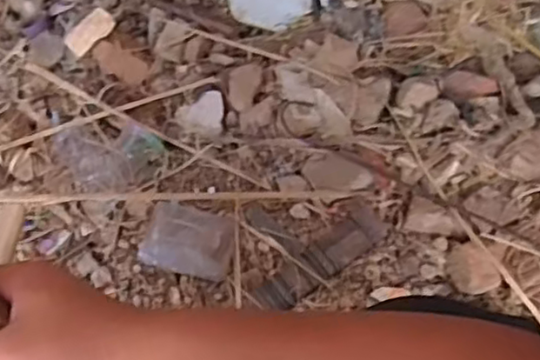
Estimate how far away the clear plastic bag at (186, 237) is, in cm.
87.8
